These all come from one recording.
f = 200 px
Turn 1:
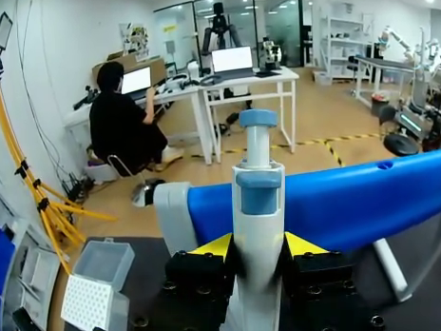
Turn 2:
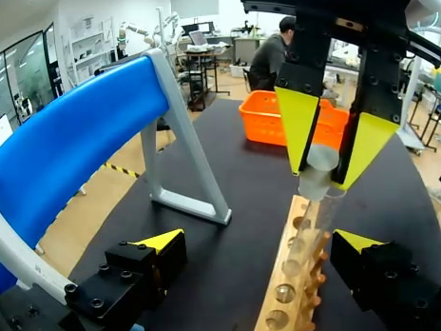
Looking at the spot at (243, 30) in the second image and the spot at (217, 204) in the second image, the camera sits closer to the spot at (217, 204) in the second image.
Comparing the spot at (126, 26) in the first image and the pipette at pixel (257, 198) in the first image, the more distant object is the spot at (126, 26) in the first image.
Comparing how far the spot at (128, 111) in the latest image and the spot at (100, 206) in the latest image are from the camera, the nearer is the spot at (128, 111) in the latest image.
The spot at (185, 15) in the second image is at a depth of 4.69 meters.
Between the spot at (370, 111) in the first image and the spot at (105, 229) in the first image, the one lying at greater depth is the spot at (370, 111) in the first image.
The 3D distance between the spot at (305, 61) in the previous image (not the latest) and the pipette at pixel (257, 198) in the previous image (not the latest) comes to 5.89 meters.
